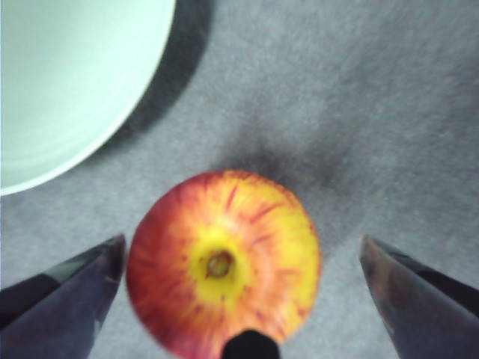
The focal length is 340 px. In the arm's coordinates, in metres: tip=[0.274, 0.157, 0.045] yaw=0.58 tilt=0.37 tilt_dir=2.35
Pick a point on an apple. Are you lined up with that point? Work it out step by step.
Apple: pixel (224, 261)
Where the gripper would land: (245, 243)
Error right in the picture ≈ -0.005 m
Error up in the picture ≈ -0.003 m
Picture right, in the arm's axes = (cos(yaw), sin(yaw)) = (cos(0.58), sin(0.58)) = (0.836, 0.548)
Picture up, in the arm's axes = (-sin(yaw), cos(yaw)) = (-0.548, 0.836)
Move = error right × picture right + error up × picture up = -0.005 × (0.836, 0.548) + (-0.003) × (-0.548, 0.836) = (-0.003, -0.005) m
New position = tip + move = (0.274, 0.157) + (-0.003, -0.005) = (0.271, 0.152) m
Length of the move = √((-0.003)² + (-0.005)²) = 0.006 m
Lined up (within 0.02 m)? 0.006 < 0.02, so yes
